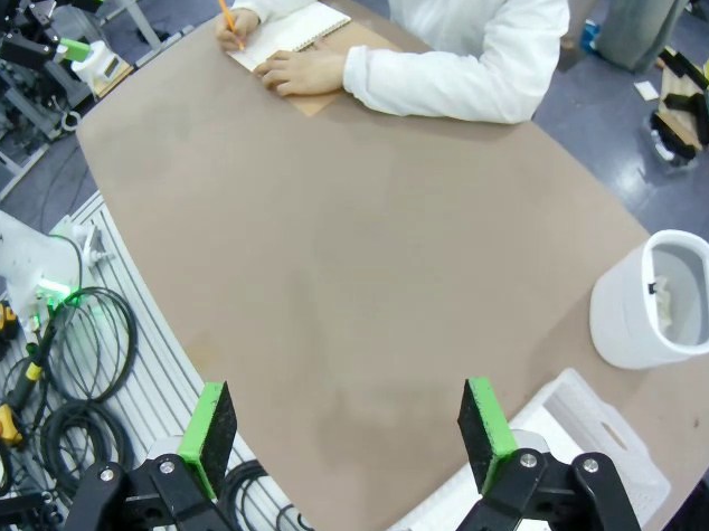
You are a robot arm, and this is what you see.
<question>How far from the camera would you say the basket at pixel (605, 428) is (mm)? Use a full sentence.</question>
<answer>From the viewpoint of this photo, the basket at pixel (605, 428) is 363 millimeters away.</answer>
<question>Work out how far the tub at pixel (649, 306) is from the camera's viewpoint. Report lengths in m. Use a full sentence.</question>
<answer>From where the picture was taken, the tub at pixel (649, 306) is about 0.322 meters away.</answer>
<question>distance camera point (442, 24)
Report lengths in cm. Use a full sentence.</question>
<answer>The distance from the camera to point (442, 24) is 61.0 centimeters.</answer>
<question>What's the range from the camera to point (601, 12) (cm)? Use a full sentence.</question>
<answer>In camera coordinates, point (601, 12) has a depth of 183.8 centimeters.</answer>
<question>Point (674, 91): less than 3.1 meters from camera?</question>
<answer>yes</answer>
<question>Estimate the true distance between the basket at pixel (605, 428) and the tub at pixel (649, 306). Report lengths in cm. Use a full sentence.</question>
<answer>The 3D distance between the basket at pixel (605, 428) and the tub at pixel (649, 306) comes to 14.7 centimeters.</answer>
